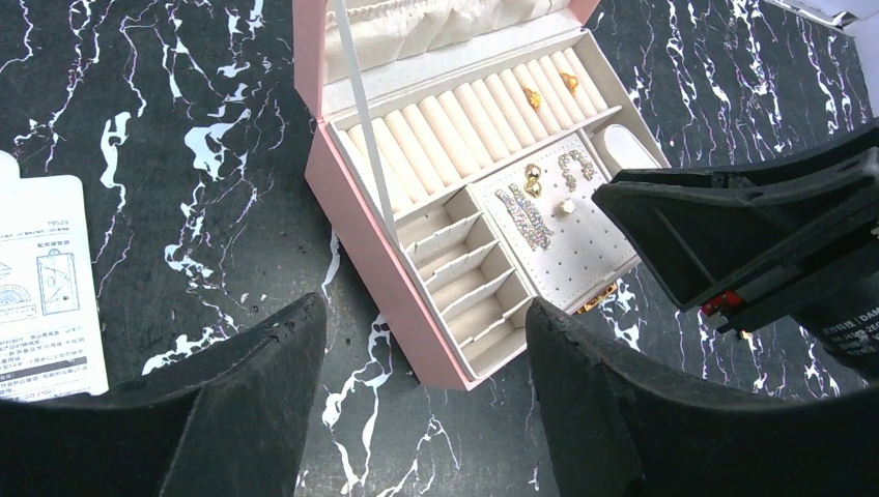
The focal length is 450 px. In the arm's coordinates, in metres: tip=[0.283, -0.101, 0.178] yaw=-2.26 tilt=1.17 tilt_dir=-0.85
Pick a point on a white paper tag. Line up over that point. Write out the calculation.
White paper tag: at (53, 367)
Spot straight below the gripper: (336, 338)
Gap right in the image ≈ -0.152 m
Gap up in the image ≈ -0.019 m
Image right, in the arm's axes = (cos(yaw), sin(yaw)) = (cos(-2.26), sin(-2.26)) = (-0.636, -0.772)
Image up, in the arm's axes = (-sin(yaw), cos(yaw)) = (0.772, -0.636)
Move = gap right × image right + gap up × image up = -0.152 × (-0.636, -0.772) + (-0.019) × (0.772, -0.636) = (0.082, 0.129) m
New position = tip + move = (0.283, -0.101) + (0.082, 0.129) = (0.365, 0.028) m
Length of the move = √(0.082² + 0.129²) = 0.153 m
Lined up before moving (within 0.02 m)? 0.153 ≥ 0.02, so no
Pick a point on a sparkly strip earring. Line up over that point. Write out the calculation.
Sparkly strip earring: at (520, 220)
Spot straight below the gripper: (336, 338)
Gap right in the image ≈ 0.098 m
Gap up in the image ≈ 0.072 m
Image right, in the arm's axes = (cos(yaw), sin(yaw)) = (cos(-2.26), sin(-2.26)) = (-0.636, -0.772)
Image up, in the arm's axes = (-sin(yaw), cos(yaw)) = (0.772, -0.636)
Move = gap right × image right + gap up × image up = 0.098 × (-0.636, -0.772) + 0.072 × (0.772, -0.636) = (-0.007, -0.121) m
New position = tip + move = (0.283, -0.101) + (-0.007, -0.121) = (0.276, -0.222) m
Length of the move = √((-0.007)² + (-0.121)²) = 0.121 m
Lined up before moving (within 0.02 m)? 0.121 ≥ 0.02, so no
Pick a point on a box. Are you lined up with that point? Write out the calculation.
Box: at (495, 95)
Spot straight below the gripper: (336, 338)
Gap right in the image ≈ 0.089 m
Gap up in the image ≈ 0.165 m
Image right, in the arm's axes = (cos(yaw), sin(yaw)) = (cos(-2.26), sin(-2.26)) = (-0.636, -0.772)
Image up, in the arm's axes = (-sin(yaw), cos(yaw)) = (0.772, -0.636)
Move = gap right × image right + gap up × image up = 0.089 × (-0.636, -0.772) + 0.165 × (0.772, -0.636) = (0.071, -0.174) m
New position = tip + move = (0.283, -0.101) + (0.071, -0.174) = (0.354, -0.275) m
Length of the move = √(0.071² + (-0.174)²) = 0.188 m
Lined up (within 0.02 m)? 0.188 ≥ 0.02, so no
